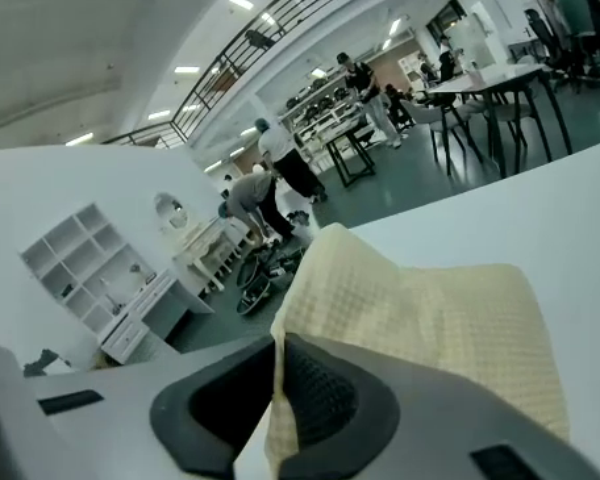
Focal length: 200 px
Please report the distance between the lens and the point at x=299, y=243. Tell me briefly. The range from the camera to the point at x=299, y=243 is 2368 mm.
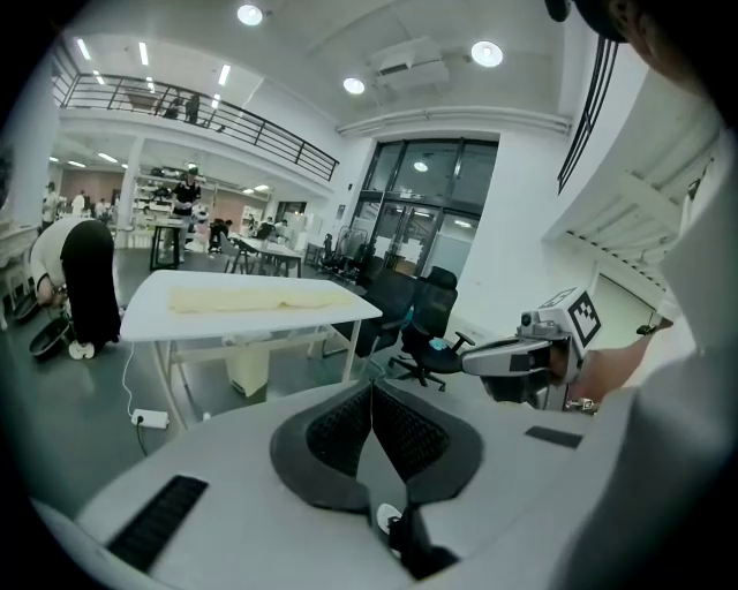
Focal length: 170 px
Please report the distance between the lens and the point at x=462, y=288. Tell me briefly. The range from the camera to the point at x=462, y=288 is 3163 mm.
